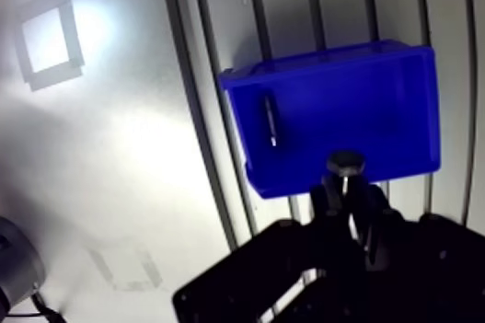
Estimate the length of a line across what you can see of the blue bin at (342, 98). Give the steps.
Actual span ≈ 16.6 cm
Opposite edges: (239, 133), (437, 102)
Apparent span = √((437 − 239)² + (133 − 102)²) = 200 px
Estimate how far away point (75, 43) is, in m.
0.302
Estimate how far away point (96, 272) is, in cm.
43.3
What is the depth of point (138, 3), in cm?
28.5
